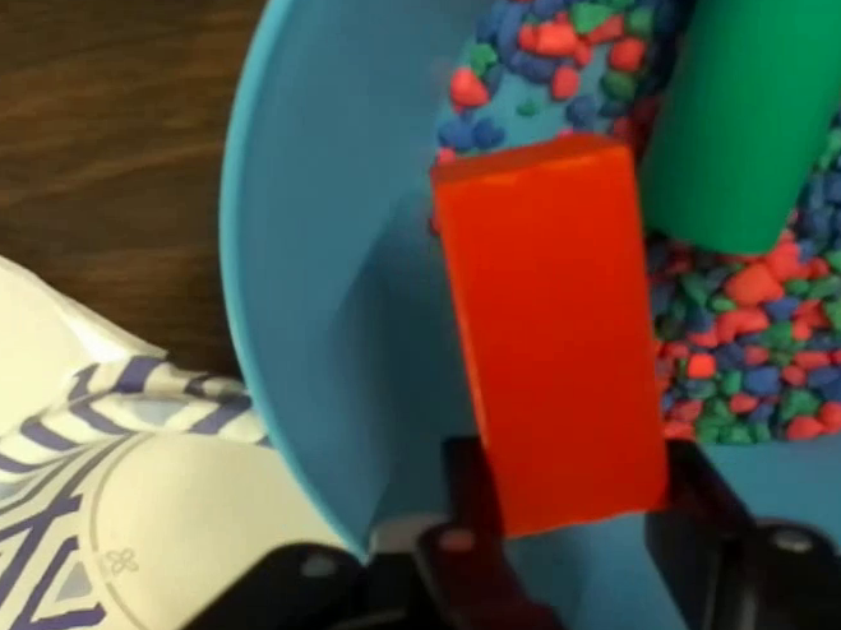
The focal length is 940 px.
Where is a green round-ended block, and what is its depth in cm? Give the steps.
Location: (758, 98)
Edges: (684, 44), (840, 104)
Size in pixels = sqrt((840 - 684)^2 + (104 - 44)^2) = 167 px
Real size ≈ 2.9 cm
Depth = focal length * real size / size in pixels = 940 * 2.9 / 167 = 16.3 cm
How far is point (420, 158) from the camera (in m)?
0.197
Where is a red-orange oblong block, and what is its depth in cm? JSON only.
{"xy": [555, 328], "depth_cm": 14.5}
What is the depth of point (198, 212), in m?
0.224
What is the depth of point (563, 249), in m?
0.141
